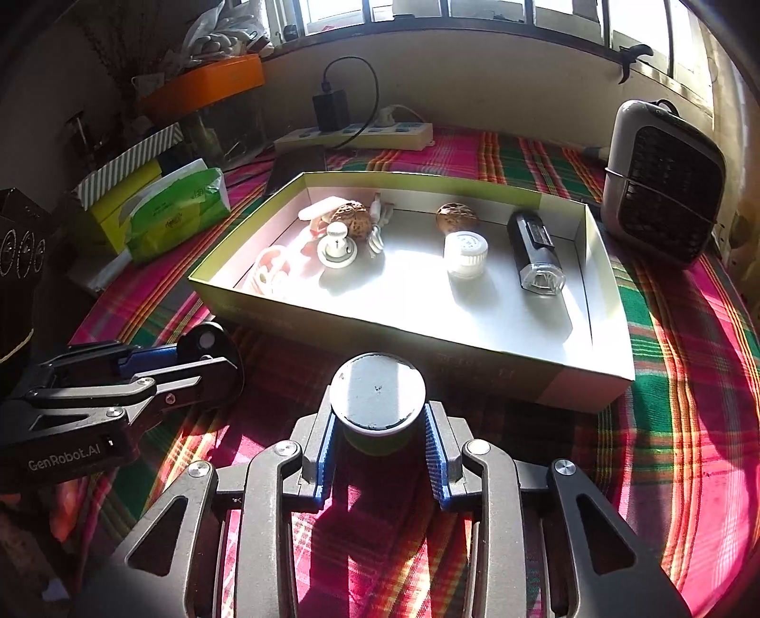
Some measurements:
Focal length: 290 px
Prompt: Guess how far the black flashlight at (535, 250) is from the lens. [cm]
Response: 15.7 cm.

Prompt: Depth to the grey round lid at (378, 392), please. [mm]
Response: 103 mm.

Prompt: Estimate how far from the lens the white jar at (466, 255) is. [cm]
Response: 16.3 cm.

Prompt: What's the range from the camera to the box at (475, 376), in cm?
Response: 11.9 cm.

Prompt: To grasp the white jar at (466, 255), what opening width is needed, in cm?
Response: 2.7 cm.

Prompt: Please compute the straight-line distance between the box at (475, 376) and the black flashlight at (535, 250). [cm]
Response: 9.4 cm.

